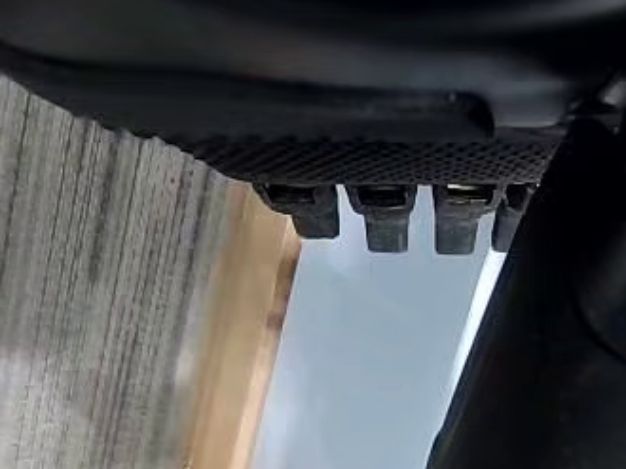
What depth does the camera see the spot at (129, 137) at?
about 580 mm

Is the spot at (188, 424) nearer to the point the photo was taken from than the spot at (376, 122)?
no

What's the distance from my viewpoint to the spot at (167, 21)?
about 56 mm

Tell me the distance between the camera and the spot at (533, 363).
about 65 mm

In this picture, how far from the camera is the spot at (258, 367)?
about 517 mm

depth from camera for the spot at (203, 253)
about 624 mm

What distance is there between the spot at (188, 424) and the spot at (376, 122)?
about 645 mm

distance from the spot at (533, 363) to the spot at (258, 367)?
about 470 mm

